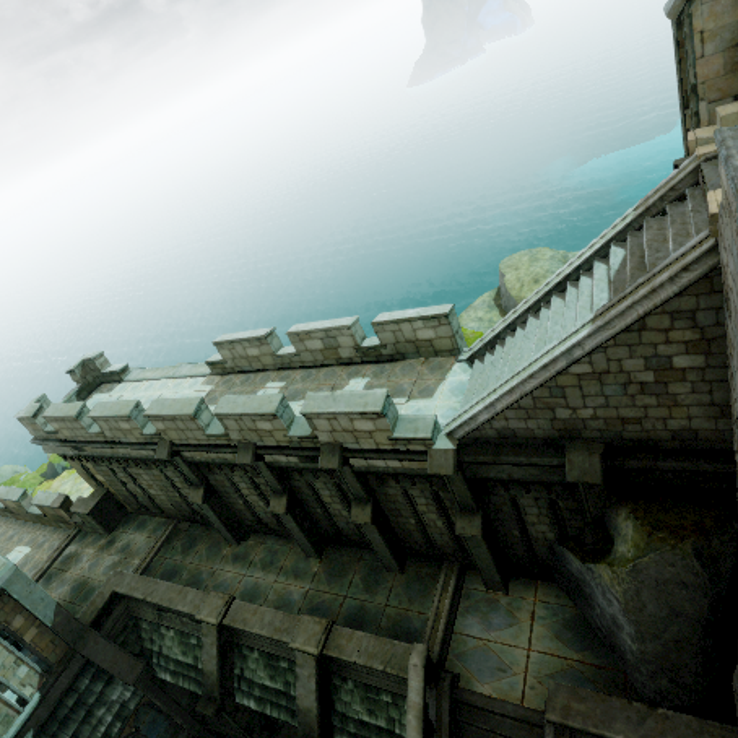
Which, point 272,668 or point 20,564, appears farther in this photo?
point 20,564

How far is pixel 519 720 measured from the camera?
12.1m

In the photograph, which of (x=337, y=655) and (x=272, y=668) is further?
(x=272, y=668)

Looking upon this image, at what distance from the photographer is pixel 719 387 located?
8696 mm

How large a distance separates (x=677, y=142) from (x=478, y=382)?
76.2 metres

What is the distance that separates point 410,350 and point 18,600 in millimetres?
13644

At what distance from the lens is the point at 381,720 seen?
13.5 meters

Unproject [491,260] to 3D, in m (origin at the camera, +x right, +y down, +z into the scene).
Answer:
(17.49, -15.99, 76.48)

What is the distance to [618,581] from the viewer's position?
10.5m

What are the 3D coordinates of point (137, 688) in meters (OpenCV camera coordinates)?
(-7.56, 10.25, 17.01)

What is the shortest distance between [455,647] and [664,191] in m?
11.2

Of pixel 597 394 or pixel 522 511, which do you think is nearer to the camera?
pixel 597 394

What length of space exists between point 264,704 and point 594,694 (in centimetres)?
911

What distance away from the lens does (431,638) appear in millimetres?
13646

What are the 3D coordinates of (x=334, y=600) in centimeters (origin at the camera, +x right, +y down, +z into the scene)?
(-109, 659, 1544)

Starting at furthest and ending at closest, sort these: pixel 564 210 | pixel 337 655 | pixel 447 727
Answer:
1. pixel 564 210
2. pixel 337 655
3. pixel 447 727

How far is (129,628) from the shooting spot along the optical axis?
58.8 ft

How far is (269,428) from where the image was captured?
44.6 feet

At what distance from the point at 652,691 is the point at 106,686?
51.1 ft

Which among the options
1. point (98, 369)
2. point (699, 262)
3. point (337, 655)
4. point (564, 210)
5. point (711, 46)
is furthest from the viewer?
point (564, 210)

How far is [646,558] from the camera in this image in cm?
993

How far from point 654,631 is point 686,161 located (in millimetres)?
8643

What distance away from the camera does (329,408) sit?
12249 mm
